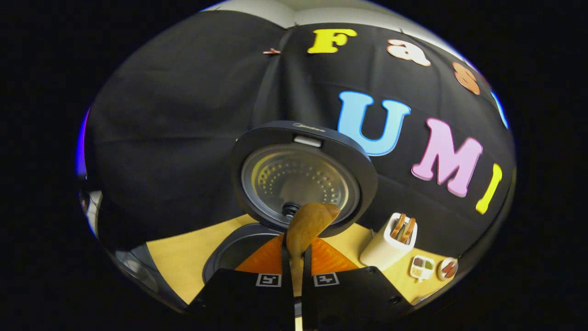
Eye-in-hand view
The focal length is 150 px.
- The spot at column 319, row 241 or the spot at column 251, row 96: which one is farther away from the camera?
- The spot at column 251, row 96
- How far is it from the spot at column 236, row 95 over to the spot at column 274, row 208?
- 28.0 inches
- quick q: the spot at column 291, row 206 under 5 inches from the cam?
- Nope
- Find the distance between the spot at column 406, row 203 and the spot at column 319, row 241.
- 26.6 inches
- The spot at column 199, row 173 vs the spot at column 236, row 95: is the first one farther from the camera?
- Yep
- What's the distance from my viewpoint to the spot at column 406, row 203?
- 21.0 inches
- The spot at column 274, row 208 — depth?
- 10.7 inches
